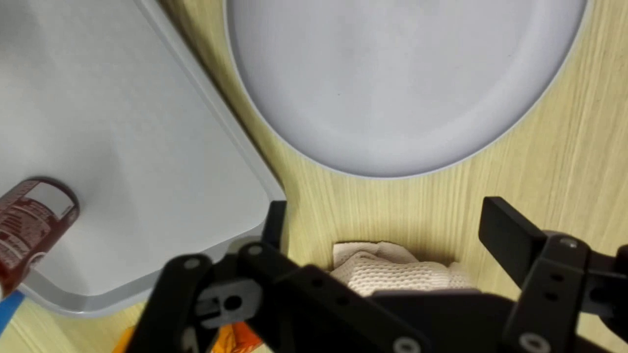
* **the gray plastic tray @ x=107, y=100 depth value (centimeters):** 29.5
